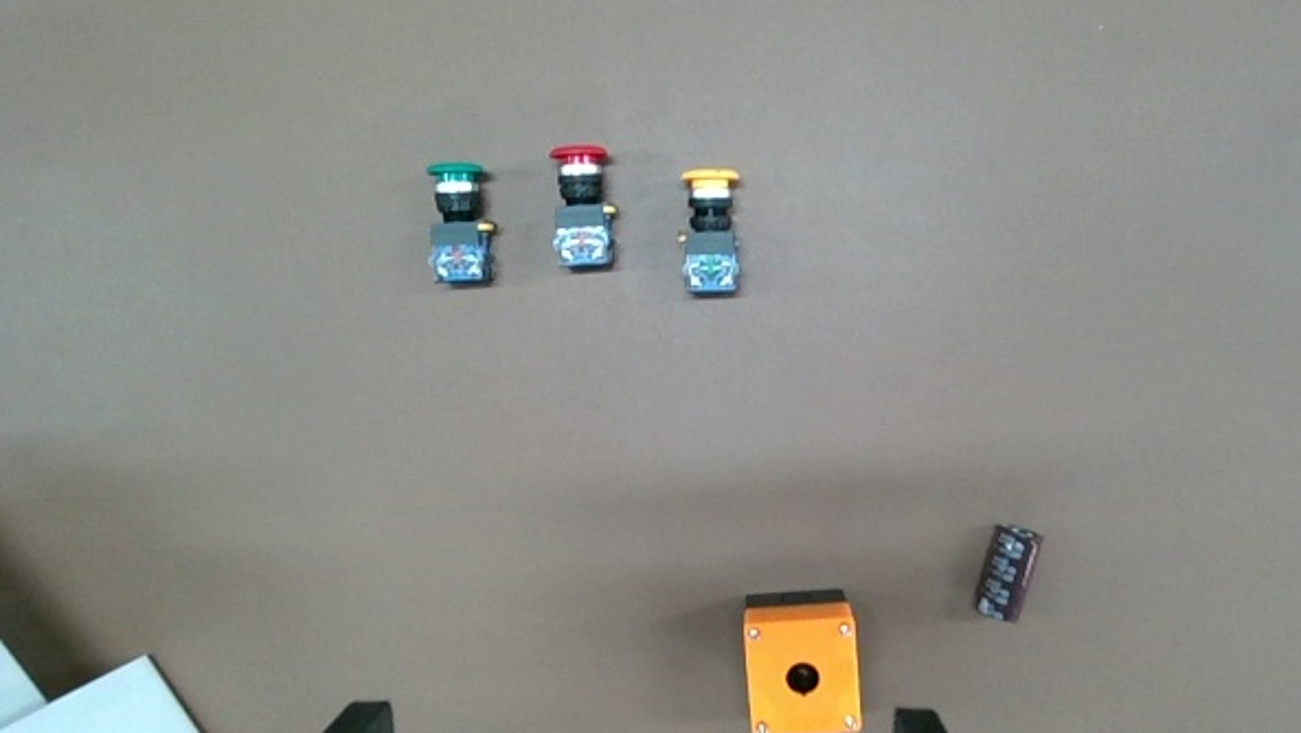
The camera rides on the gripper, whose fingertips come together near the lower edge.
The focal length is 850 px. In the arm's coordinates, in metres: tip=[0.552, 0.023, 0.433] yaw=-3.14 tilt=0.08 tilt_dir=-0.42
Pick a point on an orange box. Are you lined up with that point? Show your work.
Orange box: pixel (797, 635)
Where the gripper would land: (730, 451)
Offset right in the picture ≈ 0.045 m
Offset up in the picture ≈ -0.113 m
Picture right, in the arm's axes = (cos(yaw), sin(yaw)) = (cos(-3.14), sin(-3.14)) = (-1.000, -0.002)
Picture up, in the arm's axes = (-sin(yaw), cos(yaw)) = (0.002, -1.000)
Move = offset right * picture right + offset up * picture up = 0.045 * (-1.000, -0.002) + (-0.113) * (0.002, -1.000) = (-0.045, 0.113) m
New position = tip + move = (0.552, 0.023) + (-0.045, 0.113) = (0.507, 0.136) m
Distance to move = sqrt((-0.045)^2 + 0.113^2) = 0.122 m
Lined up (within 0.02 m)? 0.122 >= 0.02, so no
